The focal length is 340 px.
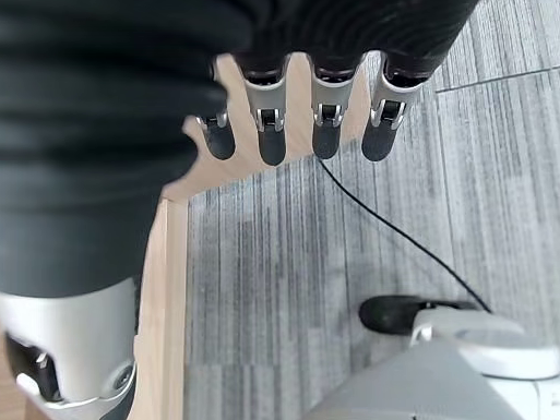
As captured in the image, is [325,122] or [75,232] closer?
[75,232]

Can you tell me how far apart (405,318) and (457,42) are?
486 mm

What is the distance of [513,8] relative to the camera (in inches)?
24.57

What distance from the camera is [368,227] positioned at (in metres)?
0.613

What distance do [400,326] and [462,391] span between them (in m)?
0.417

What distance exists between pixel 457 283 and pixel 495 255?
6.7 cm

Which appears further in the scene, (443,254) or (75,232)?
(443,254)

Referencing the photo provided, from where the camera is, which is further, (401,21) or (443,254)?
(443,254)

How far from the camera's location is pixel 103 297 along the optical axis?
0.060 meters

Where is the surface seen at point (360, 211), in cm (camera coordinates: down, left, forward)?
(0.3, -14.4, 62.5)

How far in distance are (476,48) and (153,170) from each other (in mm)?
724

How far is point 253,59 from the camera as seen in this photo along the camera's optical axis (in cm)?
9.9

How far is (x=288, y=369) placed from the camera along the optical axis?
1.968ft

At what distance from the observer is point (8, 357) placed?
0.217 ft

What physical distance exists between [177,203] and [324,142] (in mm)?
582

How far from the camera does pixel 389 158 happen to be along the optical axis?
631mm

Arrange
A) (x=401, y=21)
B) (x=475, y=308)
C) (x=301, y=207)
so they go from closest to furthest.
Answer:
(x=401, y=21) → (x=475, y=308) → (x=301, y=207)

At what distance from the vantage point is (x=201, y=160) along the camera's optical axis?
0.573m

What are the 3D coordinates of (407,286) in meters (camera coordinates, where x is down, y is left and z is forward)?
(0.126, -0.208, 0.571)

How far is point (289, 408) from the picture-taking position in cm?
58.3

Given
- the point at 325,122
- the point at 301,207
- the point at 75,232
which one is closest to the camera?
the point at 75,232

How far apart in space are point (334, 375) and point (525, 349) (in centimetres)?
37.0

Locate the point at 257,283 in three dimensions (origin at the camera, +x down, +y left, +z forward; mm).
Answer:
(143, 45, 658)
